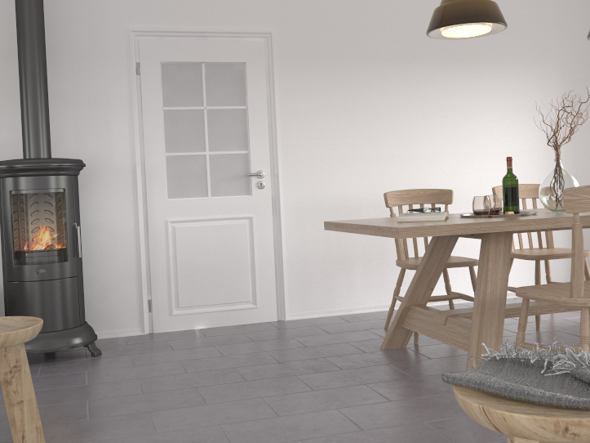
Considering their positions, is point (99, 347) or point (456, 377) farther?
point (99, 347)

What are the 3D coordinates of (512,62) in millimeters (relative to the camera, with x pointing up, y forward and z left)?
(1255, 5701, -1722)

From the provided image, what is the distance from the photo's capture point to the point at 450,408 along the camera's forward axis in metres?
3.02

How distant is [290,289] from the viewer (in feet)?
17.2

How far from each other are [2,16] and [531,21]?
3.94 m

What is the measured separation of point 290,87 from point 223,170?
2.53 feet

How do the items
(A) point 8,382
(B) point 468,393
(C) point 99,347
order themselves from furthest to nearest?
(C) point 99,347 > (A) point 8,382 > (B) point 468,393

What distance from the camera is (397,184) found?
545 centimetres

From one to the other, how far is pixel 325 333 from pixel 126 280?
1.39 m

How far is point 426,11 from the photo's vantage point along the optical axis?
5.48 meters

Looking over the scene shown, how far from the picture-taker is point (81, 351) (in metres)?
4.47

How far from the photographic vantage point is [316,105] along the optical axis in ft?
17.2

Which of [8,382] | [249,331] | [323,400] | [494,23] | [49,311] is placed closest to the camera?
[8,382]

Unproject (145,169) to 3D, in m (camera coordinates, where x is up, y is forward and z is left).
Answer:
(0.35, 4.92, 1.02)

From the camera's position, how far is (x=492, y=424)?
4.79 ft

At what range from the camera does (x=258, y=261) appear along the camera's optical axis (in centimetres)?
517

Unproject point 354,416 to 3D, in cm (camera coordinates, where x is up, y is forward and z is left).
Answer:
(-79, 297, -24)

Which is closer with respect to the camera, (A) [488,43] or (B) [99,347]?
(B) [99,347]

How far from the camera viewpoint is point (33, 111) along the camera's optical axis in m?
4.28

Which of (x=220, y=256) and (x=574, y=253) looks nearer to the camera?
(x=574, y=253)

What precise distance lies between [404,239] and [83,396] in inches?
87.4

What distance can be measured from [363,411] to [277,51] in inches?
116

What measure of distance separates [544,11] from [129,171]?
351 cm
